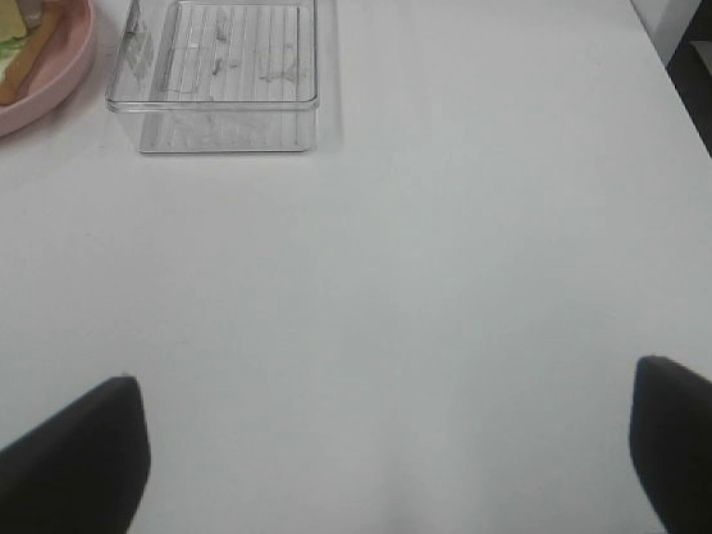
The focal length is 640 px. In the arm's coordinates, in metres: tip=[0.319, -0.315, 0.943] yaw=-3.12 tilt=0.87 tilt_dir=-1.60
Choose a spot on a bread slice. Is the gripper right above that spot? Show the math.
Bread slice: pixel (0, 94)
Where the gripper would land: (345, 525)
Error right in the image ≈ -0.239 m
Error up in the image ≈ 0.275 m
Image right, in the arm's axes = (cos(yaw), sin(yaw)) = (cos(-3.12), sin(-3.12)) = (-1.000, -0.022)
Image up, in the arm's axes = (-sin(yaw), cos(yaw)) = (0.022, -1.000)
Move = error right × image right + error up × image up = -0.239 × (-1.000, -0.022) + 0.275 × (0.022, -1.000) = (0.245, -0.270) m
New position = tip + move = (0.319, -0.315) + (0.245, -0.270) = (0.564, -0.585) m
Length of the move = √(0.245² + (-0.270)²) = 0.365 m
Lined up (within 0.02 m)? 0.365 ≥ 0.02, so no
